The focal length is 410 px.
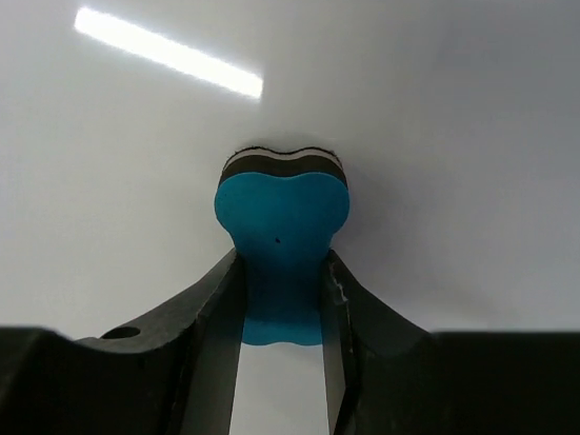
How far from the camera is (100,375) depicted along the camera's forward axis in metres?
0.045

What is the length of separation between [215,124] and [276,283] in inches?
2.66

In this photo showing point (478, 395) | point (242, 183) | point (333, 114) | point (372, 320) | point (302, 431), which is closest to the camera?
point (478, 395)

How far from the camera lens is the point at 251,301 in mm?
138

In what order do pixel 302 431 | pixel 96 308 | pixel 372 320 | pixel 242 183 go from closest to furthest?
pixel 372 320
pixel 242 183
pixel 96 308
pixel 302 431

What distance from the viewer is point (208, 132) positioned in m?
0.161

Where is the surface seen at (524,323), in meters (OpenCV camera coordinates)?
(0.105, 0.048, 0.181)

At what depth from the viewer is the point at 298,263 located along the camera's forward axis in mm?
129

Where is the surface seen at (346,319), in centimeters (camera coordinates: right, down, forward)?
(1.2, 2.1, 8.4)

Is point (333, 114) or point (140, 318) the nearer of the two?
point (140, 318)

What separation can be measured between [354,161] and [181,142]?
0.226 feet

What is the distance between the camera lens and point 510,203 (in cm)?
16.3

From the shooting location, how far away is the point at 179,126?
0.530 ft

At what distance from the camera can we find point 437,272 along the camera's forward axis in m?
0.184

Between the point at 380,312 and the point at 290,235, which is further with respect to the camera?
the point at 290,235

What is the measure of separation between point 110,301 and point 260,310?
0.299ft

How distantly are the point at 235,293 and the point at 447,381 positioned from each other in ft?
0.262

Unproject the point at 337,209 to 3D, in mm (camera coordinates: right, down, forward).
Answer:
(14, -2, 120)

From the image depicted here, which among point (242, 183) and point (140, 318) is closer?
point (140, 318)

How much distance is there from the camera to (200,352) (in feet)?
0.243

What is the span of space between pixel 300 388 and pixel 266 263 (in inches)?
4.38

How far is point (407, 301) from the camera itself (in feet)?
0.623

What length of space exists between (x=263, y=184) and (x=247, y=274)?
3.2 centimetres
